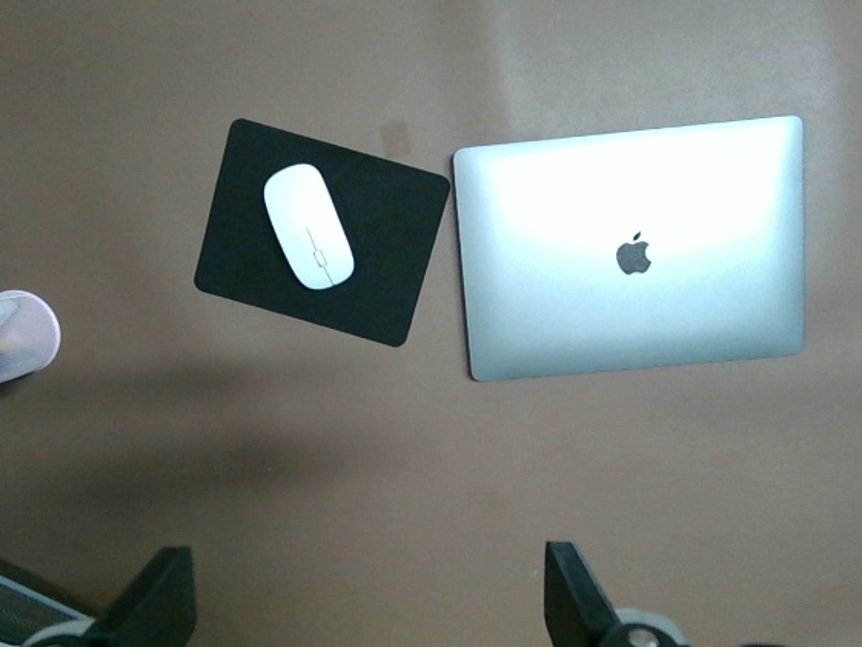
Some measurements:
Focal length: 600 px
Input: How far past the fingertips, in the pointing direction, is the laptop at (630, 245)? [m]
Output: 0.378 meters.
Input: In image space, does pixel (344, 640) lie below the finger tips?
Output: Yes.
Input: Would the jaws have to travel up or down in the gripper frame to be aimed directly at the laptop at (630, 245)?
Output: Up.
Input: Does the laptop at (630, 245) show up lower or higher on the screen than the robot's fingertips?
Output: Higher.
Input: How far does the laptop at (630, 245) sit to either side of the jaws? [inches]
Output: Right by 8.1 inches.
